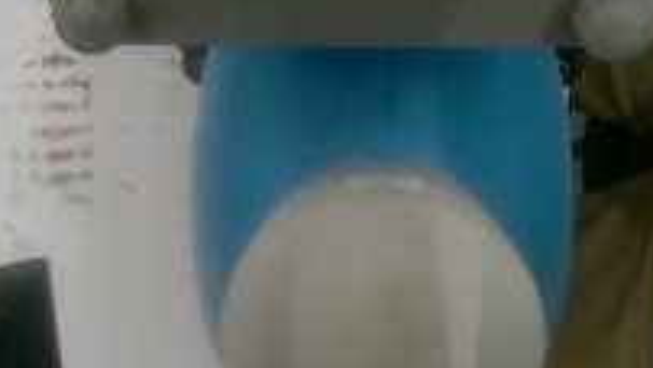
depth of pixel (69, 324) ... 13.7 in.
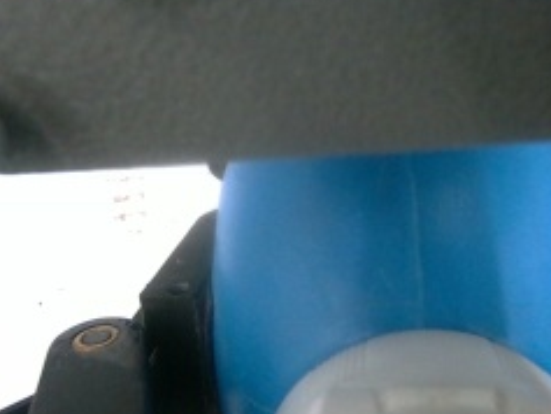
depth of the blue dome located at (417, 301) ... 2.5 in.
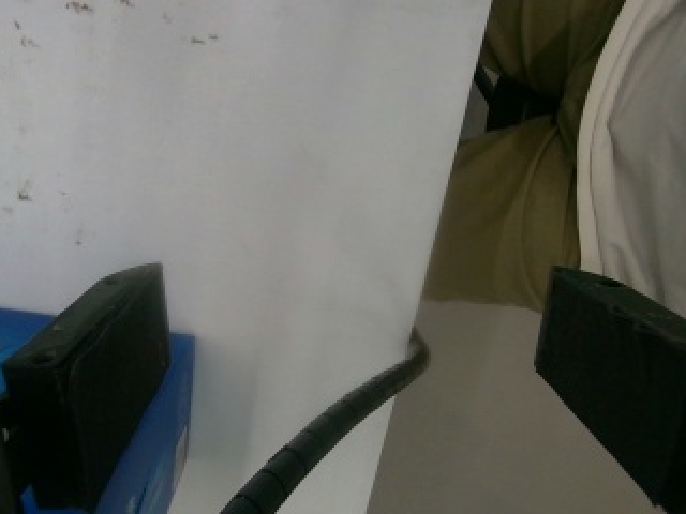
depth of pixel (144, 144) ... 10.8 in.
